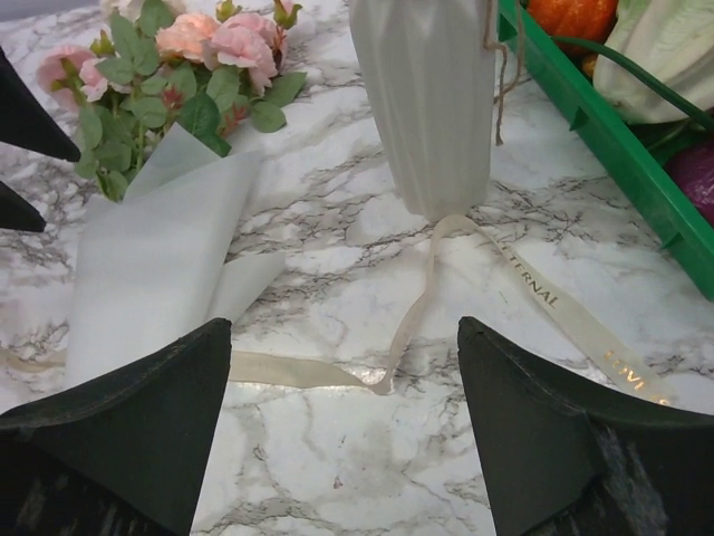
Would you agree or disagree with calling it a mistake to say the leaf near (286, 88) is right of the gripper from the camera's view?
agree
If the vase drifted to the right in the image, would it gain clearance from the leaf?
yes
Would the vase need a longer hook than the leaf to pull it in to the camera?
no
